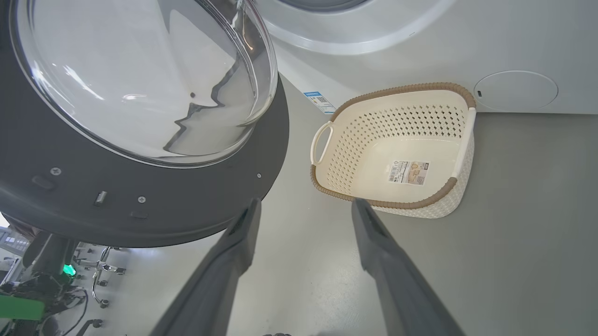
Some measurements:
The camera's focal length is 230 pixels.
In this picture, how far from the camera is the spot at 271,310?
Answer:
Approximately 54.9 centimetres.
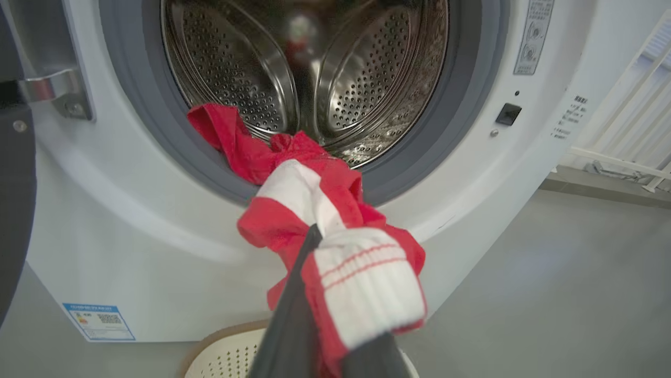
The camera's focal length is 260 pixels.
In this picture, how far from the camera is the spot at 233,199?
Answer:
Approximately 26.7 centimetres.
